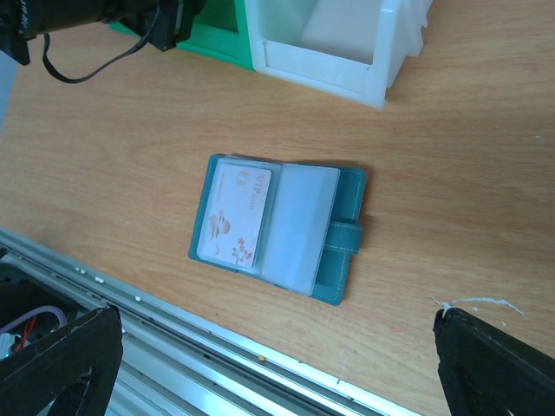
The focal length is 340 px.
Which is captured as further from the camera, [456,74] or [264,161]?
[264,161]

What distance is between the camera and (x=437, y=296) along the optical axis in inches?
9.04

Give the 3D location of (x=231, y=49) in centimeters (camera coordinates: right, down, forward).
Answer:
(-3.9, -13.8, 30.0)

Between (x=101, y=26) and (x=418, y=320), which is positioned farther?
(x=101, y=26)

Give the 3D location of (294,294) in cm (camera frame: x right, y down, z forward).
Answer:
(1.6, 7.3, 28.0)

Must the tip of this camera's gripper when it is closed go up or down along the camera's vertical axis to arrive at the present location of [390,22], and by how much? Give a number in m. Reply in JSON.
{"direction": "up", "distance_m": 0.141}

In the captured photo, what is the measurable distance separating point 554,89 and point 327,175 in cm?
15.3

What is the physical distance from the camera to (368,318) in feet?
0.818

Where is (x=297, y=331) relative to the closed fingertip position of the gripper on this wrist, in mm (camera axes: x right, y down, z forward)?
(17, 68, 179)

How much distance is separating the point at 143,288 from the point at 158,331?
4.8 cm

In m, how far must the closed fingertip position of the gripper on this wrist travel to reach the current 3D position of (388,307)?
0.173

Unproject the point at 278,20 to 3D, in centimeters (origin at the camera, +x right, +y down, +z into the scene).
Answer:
(0.3, -15.2, 27.8)

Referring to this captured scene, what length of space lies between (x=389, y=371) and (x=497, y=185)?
146 millimetres

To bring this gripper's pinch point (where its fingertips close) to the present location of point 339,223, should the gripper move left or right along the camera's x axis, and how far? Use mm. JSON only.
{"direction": "right", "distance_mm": 46}

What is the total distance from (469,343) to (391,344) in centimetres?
17.9

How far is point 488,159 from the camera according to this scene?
0.227m

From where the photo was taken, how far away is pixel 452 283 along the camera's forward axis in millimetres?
227

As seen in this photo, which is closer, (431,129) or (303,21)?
(431,129)

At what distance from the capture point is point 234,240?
0.299 metres

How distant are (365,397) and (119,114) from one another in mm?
406

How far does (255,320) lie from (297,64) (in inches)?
8.38

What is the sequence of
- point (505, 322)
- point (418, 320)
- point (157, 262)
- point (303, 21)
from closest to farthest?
point (505, 322) → point (418, 320) → point (303, 21) → point (157, 262)

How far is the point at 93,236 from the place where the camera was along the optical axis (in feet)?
1.366

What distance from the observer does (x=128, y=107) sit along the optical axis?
16.47 inches

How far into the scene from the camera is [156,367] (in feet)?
1.108

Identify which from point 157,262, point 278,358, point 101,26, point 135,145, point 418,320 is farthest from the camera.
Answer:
point 101,26

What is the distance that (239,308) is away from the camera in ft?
0.991
